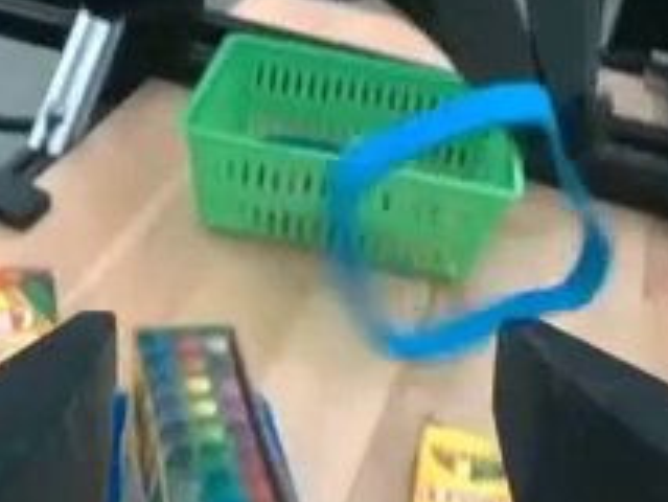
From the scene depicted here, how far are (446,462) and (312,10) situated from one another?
42.6 cm

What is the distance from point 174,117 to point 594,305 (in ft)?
0.799

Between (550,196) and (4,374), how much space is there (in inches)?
19.49

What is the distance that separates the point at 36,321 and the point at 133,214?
0.122m

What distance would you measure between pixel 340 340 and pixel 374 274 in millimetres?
52

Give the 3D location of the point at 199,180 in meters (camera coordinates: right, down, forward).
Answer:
(-0.062, -0.032, 0.459)

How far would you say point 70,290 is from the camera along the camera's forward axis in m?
0.425

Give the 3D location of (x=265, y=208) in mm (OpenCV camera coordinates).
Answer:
(-32, -20, 463)

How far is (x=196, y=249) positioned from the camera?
46.3 centimetres

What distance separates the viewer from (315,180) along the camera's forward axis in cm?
44.7

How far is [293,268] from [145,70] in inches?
7.59

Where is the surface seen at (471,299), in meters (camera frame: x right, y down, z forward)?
(0.060, 0.021, 0.468)

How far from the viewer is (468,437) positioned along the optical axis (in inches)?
14.81

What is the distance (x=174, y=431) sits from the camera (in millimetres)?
231

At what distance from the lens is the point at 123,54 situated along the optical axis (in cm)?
57.1

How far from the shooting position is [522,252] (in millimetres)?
507

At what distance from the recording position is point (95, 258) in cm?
44.4

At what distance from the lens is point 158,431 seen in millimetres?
234
